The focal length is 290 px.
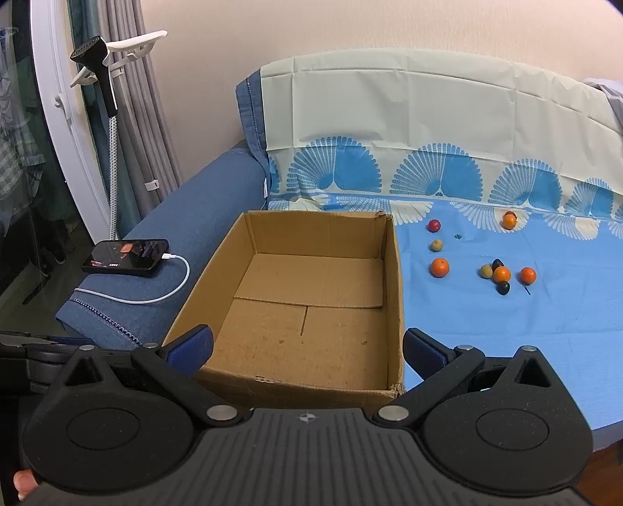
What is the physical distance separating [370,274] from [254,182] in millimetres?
393

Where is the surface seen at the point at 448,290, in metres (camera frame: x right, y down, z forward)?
(0.264, 0.057, 0.510)

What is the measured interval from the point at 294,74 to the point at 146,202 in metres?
0.63

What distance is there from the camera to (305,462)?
0.142 ft

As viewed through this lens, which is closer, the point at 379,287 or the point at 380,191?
the point at 379,287

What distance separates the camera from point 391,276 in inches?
17.48

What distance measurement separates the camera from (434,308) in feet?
1.59

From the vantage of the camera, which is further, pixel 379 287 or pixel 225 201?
pixel 225 201

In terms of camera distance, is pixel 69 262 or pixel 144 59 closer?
pixel 144 59

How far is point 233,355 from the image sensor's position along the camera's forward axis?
41.6cm

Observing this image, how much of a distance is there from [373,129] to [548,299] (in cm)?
59.0

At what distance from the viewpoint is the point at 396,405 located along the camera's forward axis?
0.06m

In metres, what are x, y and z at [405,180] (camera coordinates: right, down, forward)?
(0.261, -0.219, 0.749)

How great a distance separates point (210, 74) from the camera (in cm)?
84.2

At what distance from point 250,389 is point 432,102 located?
0.76 meters

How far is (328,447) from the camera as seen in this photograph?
47mm

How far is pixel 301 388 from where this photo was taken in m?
0.27

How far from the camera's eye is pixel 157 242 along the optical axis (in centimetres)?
43.0

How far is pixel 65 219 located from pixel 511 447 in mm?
2337

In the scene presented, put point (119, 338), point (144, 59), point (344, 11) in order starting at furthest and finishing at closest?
point (144, 59) > point (344, 11) > point (119, 338)

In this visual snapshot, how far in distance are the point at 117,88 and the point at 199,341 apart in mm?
893

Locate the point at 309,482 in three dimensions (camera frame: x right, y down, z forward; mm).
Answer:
(0, 37, 38)

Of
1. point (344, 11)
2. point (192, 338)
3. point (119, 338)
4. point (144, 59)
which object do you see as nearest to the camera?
point (192, 338)
